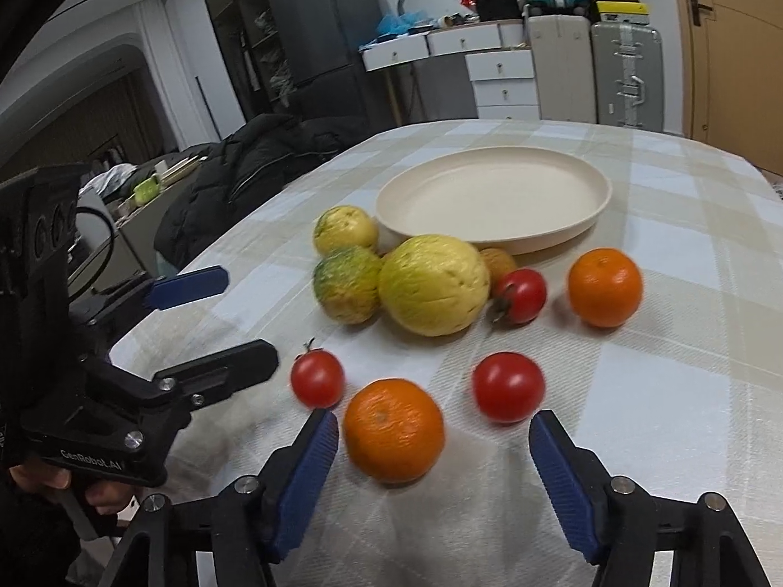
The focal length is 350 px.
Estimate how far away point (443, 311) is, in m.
0.16
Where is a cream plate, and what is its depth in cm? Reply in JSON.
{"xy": [520, 200], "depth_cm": 28.2}
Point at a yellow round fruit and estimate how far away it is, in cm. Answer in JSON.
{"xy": [433, 281], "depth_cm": 15.6}
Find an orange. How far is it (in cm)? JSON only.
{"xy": [392, 423], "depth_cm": 11.9}
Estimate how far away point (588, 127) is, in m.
0.46
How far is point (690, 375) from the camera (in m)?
0.14
